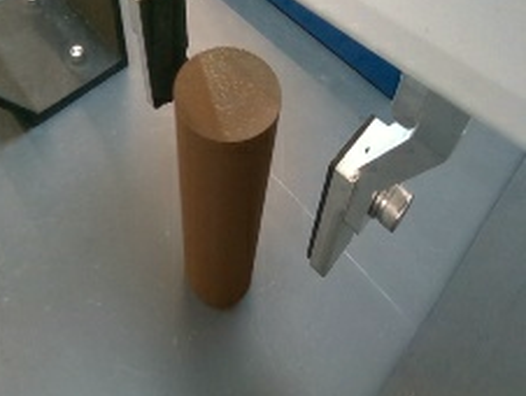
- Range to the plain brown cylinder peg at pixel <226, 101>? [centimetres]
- Maybe 13.2 cm.
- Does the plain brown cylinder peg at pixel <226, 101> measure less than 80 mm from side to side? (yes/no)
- yes
